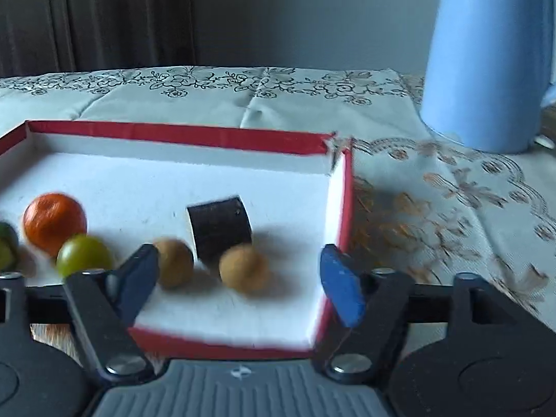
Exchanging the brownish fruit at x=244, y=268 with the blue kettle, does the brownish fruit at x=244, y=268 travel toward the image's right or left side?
right
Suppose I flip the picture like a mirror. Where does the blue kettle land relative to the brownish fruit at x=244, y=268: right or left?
left
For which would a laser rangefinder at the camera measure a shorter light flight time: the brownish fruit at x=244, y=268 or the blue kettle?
the brownish fruit
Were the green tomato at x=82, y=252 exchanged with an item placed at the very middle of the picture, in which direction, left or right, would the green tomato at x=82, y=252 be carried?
right
